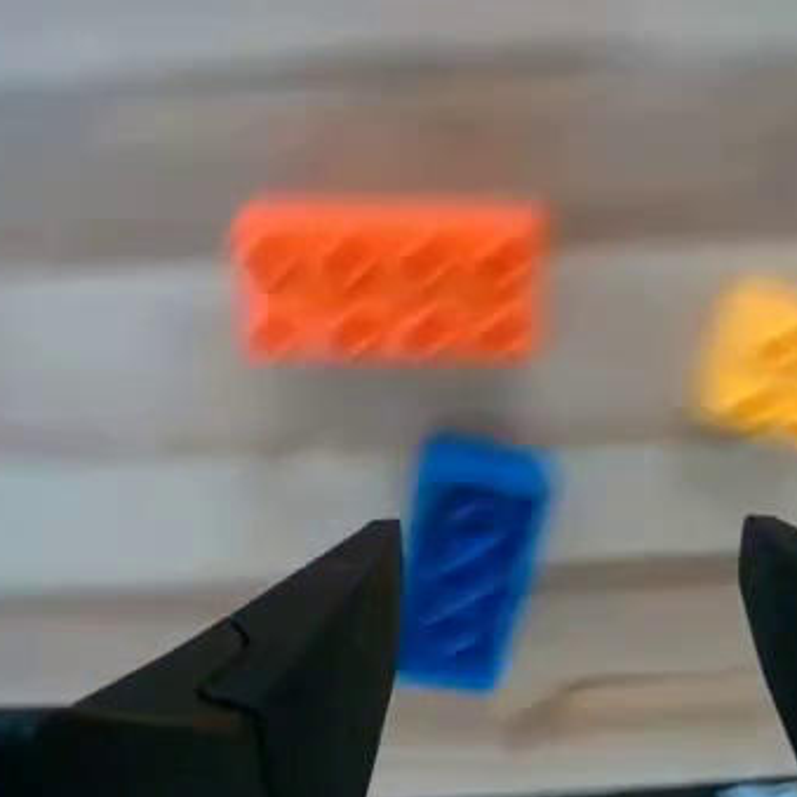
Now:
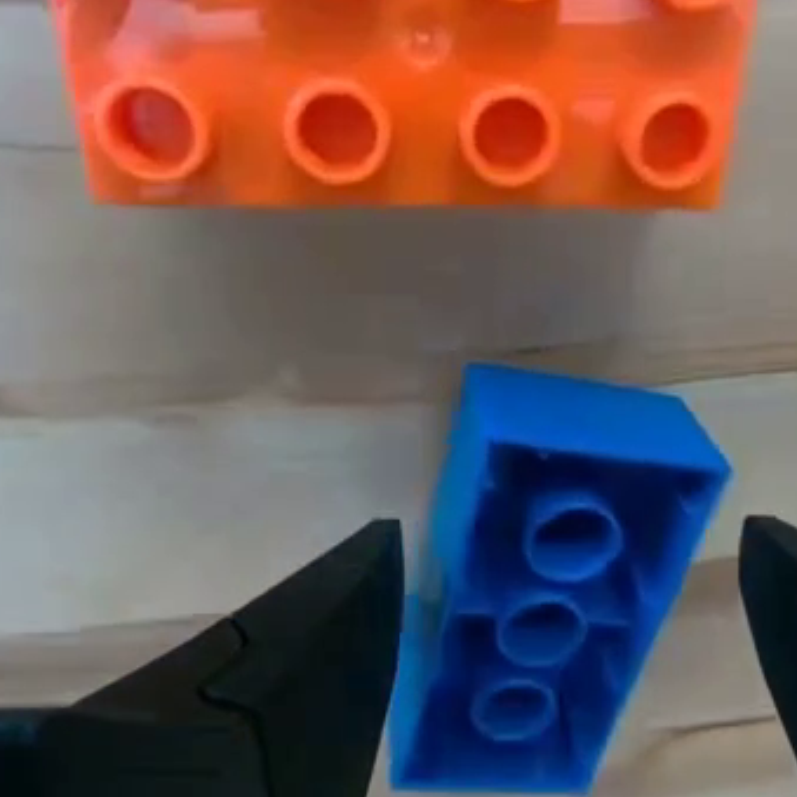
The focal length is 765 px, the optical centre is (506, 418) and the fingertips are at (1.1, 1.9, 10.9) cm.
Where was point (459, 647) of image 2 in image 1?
[418, 597]
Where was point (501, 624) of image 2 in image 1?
[436, 584]
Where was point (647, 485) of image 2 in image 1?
[504, 500]
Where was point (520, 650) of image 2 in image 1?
[447, 599]
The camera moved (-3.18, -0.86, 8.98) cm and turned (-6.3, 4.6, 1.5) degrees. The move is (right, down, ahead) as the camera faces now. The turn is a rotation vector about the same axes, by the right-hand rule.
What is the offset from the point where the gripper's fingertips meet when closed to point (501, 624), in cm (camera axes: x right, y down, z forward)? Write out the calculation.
Match in image 1: (436, 584)
Lens distortion: small
Corrected for the turn = (436, 584) rotated by (6.3, -4.6, -1.5) degrees = (378, 501)
Parallax in x = 378 - 501 = -123 px
Pixels from centre = 378 - 506 = -128 px
Depth = (focal length × move right - pixels from centre × move ahead) / parallax = (765 × (-3.18) - (-128) × 8.98) / (-123) = (-2432.7 - (-1149.44)) / (-123) = -1283.26 / (-123) = 10.4 cm
Right of the camera = (x - centre x) × depth / focal length = (501 - 506) × 10.4 / 765 = -0.1 cm
Down from the camera = (y - centre y) × depth / focal length = (624 - 418) × 10.4 / 765 = 2.8 cm
From the fingertips = (right, down, depth) - fingertips = (-0.1, 2.8, 10.4) - (1.1, 1.9, 10.9) = (-1.2, 0.9, -0.5) cm
Between the fingers? yes
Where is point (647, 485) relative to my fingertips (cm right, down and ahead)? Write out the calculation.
Match in image 1: (504, 500)
Lens distortion: small
Corrected for the turn = (504, 500) rotated by (6.3, -4.6, -1.5) degrees = (444, 416)
Parallax in x = 444 - 647 = -203 px
Pixels from centre = 444 - 506 = -62 px
Depth = (focal length × move right - pixels from centre × move ahead) / parallax = (765 × (-3.18) - (-62) × 8.98) / (-203) = (-2432.7 - (-556.76)) / (-203) = -1875.94 / (-203) = 9.2 cm
Right of the camera = (x - centre x) × depth / focal length = (647 - 506) × 9.2 / 765 = 1.7 cm
Down from the camera = (y - centre y) × depth / focal length = (485 - 418) × 9.2 / 765 = 0.8 cm
From the fingertips = (right, down, depth) - fingertips = (1.7, 0.8, 9.2) - (1.1, 1.9, 10.9) = (0.6, -1.1, -1.7) cm
Between the fingers? maybe
